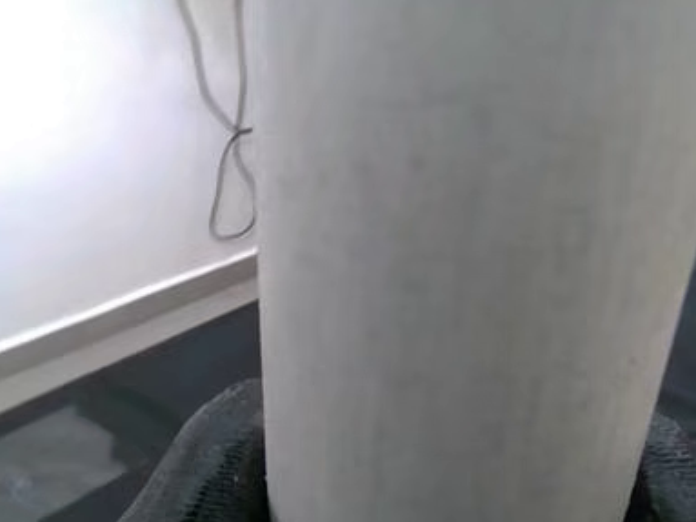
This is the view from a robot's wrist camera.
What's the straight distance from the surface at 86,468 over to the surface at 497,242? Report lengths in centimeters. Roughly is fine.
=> roughly 28 cm
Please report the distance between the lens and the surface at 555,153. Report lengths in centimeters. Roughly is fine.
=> roughly 5 cm
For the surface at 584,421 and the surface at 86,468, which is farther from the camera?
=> the surface at 86,468
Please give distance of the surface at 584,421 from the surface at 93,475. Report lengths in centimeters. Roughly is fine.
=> roughly 27 cm
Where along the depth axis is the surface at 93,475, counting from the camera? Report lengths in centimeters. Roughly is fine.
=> roughly 29 cm
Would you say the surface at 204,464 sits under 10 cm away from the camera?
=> yes
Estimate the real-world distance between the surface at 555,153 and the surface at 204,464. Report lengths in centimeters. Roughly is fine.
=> roughly 4 cm
